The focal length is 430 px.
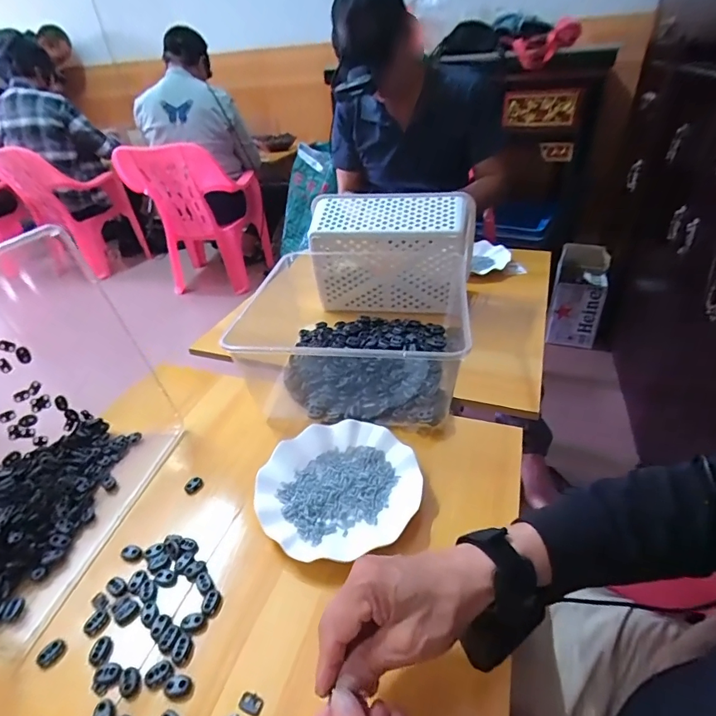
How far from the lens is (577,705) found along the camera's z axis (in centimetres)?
38.7

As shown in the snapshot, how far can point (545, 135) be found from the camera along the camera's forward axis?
1570mm

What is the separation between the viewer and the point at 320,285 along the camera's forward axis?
820 millimetres

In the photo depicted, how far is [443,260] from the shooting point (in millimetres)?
741

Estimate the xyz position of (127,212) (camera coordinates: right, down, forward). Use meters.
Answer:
(-1.293, -0.820, 2.429)

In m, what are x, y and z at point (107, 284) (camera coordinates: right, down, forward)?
(-1.326, -0.391, 2.286)

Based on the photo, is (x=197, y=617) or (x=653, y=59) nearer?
(x=197, y=617)

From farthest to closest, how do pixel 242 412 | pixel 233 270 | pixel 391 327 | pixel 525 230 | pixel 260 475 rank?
pixel 233 270
pixel 525 230
pixel 391 327
pixel 242 412
pixel 260 475

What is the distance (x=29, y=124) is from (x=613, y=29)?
274.1cm

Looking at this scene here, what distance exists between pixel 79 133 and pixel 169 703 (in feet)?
8.140

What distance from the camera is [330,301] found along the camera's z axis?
84.5cm

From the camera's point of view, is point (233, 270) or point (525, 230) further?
point (233, 270)

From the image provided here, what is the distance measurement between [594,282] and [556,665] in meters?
1.355

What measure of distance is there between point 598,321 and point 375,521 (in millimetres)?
1377

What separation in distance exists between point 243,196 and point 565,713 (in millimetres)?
2097

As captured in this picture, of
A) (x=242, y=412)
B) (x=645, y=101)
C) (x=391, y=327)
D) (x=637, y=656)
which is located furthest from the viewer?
(x=645, y=101)

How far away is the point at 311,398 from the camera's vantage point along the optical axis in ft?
2.024

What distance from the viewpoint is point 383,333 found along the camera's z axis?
0.736 m

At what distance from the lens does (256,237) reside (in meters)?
2.370

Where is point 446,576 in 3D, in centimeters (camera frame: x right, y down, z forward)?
(6.2, 15.2, 30.1)

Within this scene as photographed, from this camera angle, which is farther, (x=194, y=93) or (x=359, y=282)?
(x=194, y=93)

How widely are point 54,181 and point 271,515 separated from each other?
2.410 metres

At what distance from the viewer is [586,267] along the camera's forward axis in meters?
1.497
